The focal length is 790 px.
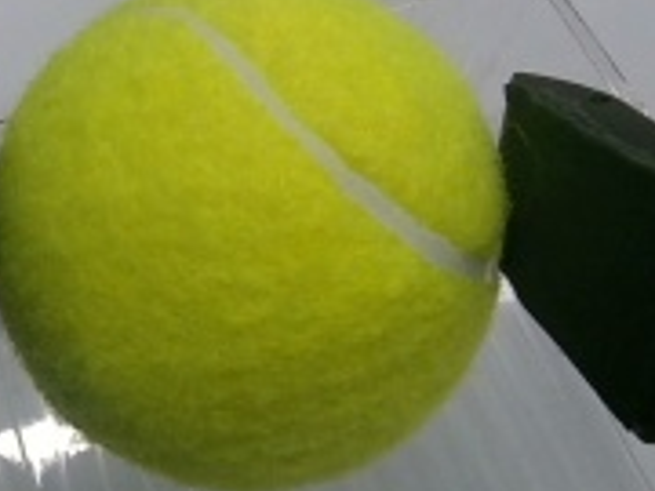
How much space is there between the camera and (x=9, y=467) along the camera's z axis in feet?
0.659

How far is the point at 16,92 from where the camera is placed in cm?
24.6

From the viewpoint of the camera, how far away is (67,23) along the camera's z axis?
0.845 ft

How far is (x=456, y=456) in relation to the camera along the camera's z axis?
0.217 meters

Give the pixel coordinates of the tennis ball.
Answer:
[245,227]
